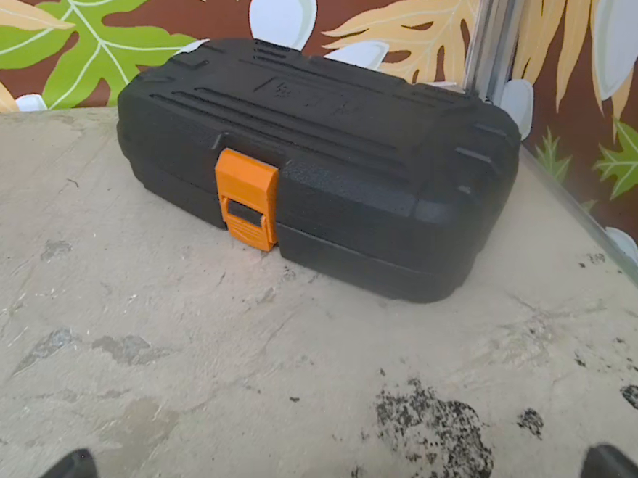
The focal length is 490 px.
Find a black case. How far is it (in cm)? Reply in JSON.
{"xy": [317, 169], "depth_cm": 25.3}
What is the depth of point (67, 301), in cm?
26.4
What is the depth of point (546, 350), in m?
0.254
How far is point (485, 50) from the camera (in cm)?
50.9
